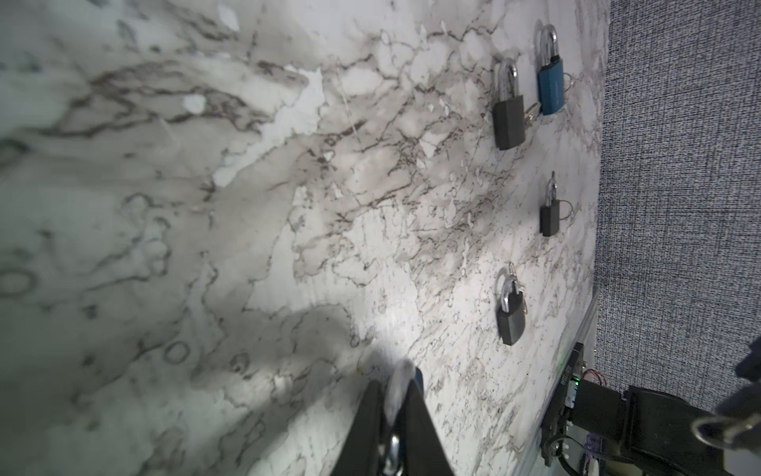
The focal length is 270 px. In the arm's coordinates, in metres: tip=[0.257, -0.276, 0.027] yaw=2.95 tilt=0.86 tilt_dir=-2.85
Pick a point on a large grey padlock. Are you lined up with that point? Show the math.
Large grey padlock: pixel (509, 123)
Going straight down, the gripper lands at: (351, 373)
Error right in the image ≈ 0.121 m
Error up in the image ≈ 0.115 m
Image right, in the arm's axes = (cos(yaw), sin(yaw)) = (cos(2.95), sin(2.95)) = (-0.982, 0.190)
Image up, in the arm's axes = (-sin(yaw), cos(yaw)) = (-0.190, -0.982)
Move = error right * image right + error up * image up = 0.121 * (-0.982, 0.190) + 0.115 * (-0.190, -0.982) = (-0.141, -0.090) m
New position = tip + move = (0.257, -0.276) + (-0.141, -0.090) = (0.116, -0.366) m
Distance to move = sqrt((-0.141)^2 + (-0.090)^2) = 0.167 m
Lined up (within 0.02 m)? 0.167 >= 0.02, so no
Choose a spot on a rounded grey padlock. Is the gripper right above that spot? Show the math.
Rounded grey padlock: pixel (511, 323)
Going straight down, the gripper lands at: (351, 373)
Error right in the image ≈ 0.143 m
Error up in the image ≈ -0.018 m, after correcting for the viewing angle (in raw pixels, the point is above the landing spot)
Image right, in the arm's axes = (cos(yaw), sin(yaw)) = (cos(2.95), sin(2.95)) = (-0.982, 0.190)
Image up, in the arm's axes = (-sin(yaw), cos(yaw)) = (-0.190, -0.982)
Move = error right * image right + error up * image up = 0.143 * (-0.982, 0.190) + (-0.018) * (-0.190, -0.982) = (-0.137, 0.045) m
New position = tip + move = (0.257, -0.276) + (-0.137, 0.045) = (0.120, -0.231) m
Distance to move = sqrt((-0.137)^2 + 0.045^2) = 0.144 m
Lined up (within 0.02 m)? 0.144 >= 0.02, so no
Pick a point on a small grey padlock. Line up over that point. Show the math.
Small grey padlock: pixel (550, 220)
Going straight down, the gripper lands at: (351, 373)
Error right in the image ≈ 0.235 m
Error up in the image ≈ 0.054 m
Image right, in the arm's axes = (cos(yaw), sin(yaw)) = (cos(2.95), sin(2.95)) = (-0.982, 0.190)
Image up, in the arm's axes = (-sin(yaw), cos(yaw)) = (-0.190, -0.982)
Move = error right * image right + error up * image up = 0.235 * (-0.982, 0.190) + 0.054 * (-0.190, -0.982) = (-0.241, -0.008) m
New position = tip + move = (0.257, -0.276) + (-0.241, -0.008) = (0.016, -0.284) m
Distance to move = sqrt((-0.241)^2 + (-0.008)^2) = 0.241 m
Lined up before moving (within 0.02 m)? 0.241 >= 0.02, so no
